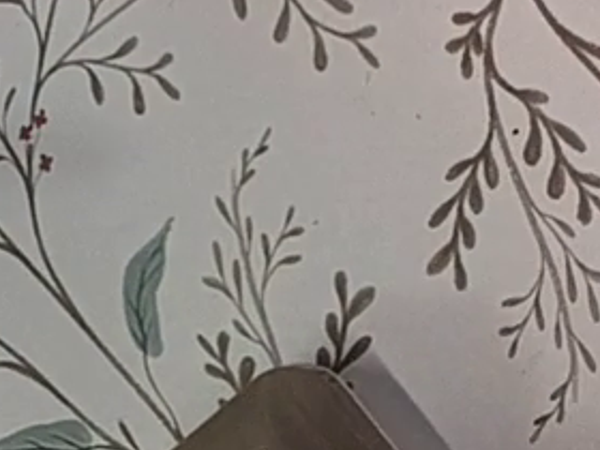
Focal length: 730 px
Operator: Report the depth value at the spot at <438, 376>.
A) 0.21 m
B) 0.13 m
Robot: B
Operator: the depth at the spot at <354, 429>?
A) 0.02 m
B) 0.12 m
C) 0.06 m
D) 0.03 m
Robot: B
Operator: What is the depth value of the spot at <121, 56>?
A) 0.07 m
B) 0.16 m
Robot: B
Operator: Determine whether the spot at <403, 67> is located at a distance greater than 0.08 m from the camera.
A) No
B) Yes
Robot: B
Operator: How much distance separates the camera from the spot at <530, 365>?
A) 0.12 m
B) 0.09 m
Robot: A
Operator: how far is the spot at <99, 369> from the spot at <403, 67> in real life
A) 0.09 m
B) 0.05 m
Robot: A
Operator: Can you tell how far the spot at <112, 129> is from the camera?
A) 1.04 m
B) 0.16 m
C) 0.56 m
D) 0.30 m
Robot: B
